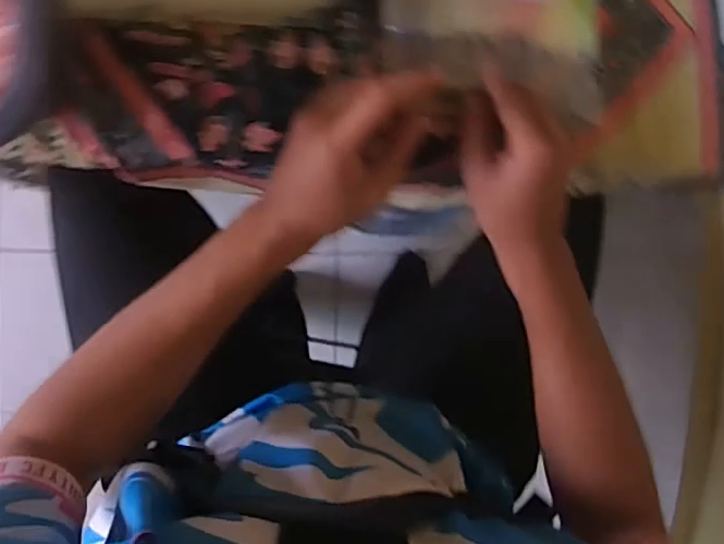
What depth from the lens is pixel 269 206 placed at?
42.8 cm

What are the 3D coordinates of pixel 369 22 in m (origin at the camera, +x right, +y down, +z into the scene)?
(0.011, -0.181, 0.474)

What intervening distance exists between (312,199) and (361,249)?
769 millimetres

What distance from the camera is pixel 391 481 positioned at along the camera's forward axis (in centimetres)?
41.1

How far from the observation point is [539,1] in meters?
0.464

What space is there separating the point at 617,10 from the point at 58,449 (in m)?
0.538

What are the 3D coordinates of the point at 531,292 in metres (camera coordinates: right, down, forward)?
(0.120, 0.016, 0.461)

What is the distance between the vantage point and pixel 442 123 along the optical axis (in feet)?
1.546

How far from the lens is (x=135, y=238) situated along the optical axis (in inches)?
27.46

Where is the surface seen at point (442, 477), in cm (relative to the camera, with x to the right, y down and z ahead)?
(6.4, 14.6, 46.6)

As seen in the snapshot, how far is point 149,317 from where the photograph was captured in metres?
0.418

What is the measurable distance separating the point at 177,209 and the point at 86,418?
431 mm

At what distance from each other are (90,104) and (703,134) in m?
0.516

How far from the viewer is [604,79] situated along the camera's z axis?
0.502 metres

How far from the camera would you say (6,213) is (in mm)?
1086

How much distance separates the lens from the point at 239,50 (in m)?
0.468
